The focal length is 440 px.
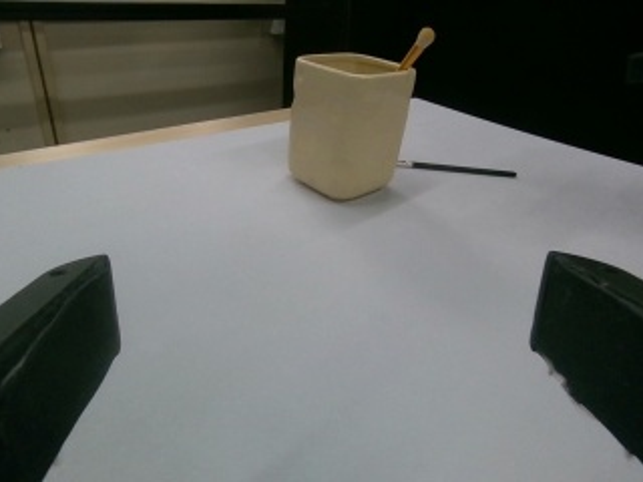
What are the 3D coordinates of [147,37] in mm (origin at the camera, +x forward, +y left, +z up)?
(1398, 581, 683)

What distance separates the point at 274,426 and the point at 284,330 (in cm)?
6.2

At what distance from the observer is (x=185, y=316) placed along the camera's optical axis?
0.244m

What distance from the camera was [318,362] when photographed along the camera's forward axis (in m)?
0.230

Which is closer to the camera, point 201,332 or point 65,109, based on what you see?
point 201,332

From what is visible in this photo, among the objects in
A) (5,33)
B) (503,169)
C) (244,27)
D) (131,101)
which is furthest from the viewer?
(244,27)

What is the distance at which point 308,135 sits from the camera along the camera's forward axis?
37.5cm

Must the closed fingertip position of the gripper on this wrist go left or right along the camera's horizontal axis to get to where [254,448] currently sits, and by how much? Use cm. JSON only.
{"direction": "left", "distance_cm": 2.9}

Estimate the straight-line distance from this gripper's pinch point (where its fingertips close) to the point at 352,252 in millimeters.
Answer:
213

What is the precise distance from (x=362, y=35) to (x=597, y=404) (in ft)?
4.494

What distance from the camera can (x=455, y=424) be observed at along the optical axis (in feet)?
0.688

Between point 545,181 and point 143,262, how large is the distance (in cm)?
42.0

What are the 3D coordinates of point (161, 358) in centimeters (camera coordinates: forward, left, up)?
(21.7, 8.2, -6.1)

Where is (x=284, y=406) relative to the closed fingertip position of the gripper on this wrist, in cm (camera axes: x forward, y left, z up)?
(9.0, 1.7, -7.1)

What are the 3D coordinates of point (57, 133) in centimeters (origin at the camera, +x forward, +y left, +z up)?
(133.1, 85.8, 35.0)

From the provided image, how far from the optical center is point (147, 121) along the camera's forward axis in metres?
1.530

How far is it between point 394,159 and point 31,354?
37.0cm

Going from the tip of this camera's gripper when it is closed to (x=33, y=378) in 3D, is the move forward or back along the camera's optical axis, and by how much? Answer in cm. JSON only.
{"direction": "back", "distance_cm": 5.4}

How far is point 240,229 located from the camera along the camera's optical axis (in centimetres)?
33.0

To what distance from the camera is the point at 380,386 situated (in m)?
0.222

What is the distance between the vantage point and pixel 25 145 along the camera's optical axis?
1.267m

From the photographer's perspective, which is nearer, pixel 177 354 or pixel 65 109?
pixel 177 354

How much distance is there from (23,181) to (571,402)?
422 mm

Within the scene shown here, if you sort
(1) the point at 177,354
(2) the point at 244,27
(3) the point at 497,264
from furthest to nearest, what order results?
(2) the point at 244,27 → (3) the point at 497,264 → (1) the point at 177,354

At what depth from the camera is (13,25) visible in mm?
1121

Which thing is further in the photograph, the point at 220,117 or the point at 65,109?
the point at 220,117

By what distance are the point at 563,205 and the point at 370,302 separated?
26.8 cm
